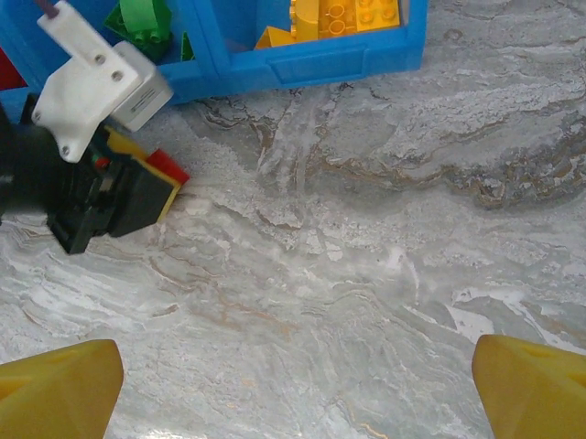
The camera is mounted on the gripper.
Query: Distance of the surface at column 11, row 163 from the lens?
A. 0.396 m
B. 0.188 m
Result: B
Query: Say the depth of the surface at column 384, row 233.
A. 0.274 m
B. 0.154 m
Result: A
Query: Would you say the surface at column 370, row 153 sits under 0.4 m away from the camera?
A. No
B. Yes
Result: B
Query: What's the range from the camera to the surface at column 485, row 64?
A. 0.285 m
B. 1.036 m
C. 0.543 m
D. 0.149 m
Result: A
